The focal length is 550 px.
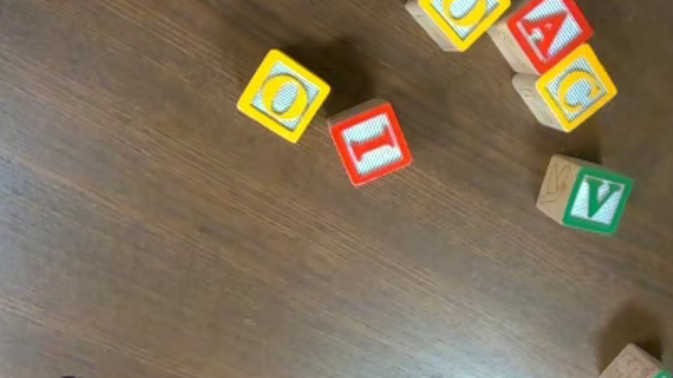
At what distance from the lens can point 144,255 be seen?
0.932ft

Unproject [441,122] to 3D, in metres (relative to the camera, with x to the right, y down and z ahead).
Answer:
(0.053, -0.033, 0.276)

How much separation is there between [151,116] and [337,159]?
0.301 ft

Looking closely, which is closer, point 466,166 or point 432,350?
point 466,166

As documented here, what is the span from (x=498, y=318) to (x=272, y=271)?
0.430 ft

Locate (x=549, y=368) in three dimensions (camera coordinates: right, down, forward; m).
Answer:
(0.128, 0.108, 0.315)

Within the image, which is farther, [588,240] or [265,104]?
[588,240]

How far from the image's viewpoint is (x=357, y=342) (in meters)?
0.303

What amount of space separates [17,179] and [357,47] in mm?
177

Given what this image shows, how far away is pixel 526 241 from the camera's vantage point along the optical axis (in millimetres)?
294

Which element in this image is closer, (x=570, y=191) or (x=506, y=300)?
(x=570, y=191)

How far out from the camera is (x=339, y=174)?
27.9cm

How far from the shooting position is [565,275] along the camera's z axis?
30.1cm

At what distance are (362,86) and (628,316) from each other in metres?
0.208

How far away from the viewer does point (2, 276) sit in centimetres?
28.2

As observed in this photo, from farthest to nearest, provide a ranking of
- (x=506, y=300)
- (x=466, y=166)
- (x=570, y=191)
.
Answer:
1. (x=506, y=300)
2. (x=466, y=166)
3. (x=570, y=191)

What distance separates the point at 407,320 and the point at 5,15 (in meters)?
0.246

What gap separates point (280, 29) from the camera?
0.855 ft

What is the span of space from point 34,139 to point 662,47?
0.315 meters

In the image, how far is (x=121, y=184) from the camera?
274mm

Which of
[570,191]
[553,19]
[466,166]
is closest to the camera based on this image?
[553,19]

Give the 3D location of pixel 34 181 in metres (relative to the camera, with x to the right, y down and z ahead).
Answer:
(-0.147, -0.003, 0.272)

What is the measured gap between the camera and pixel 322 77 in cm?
26.7
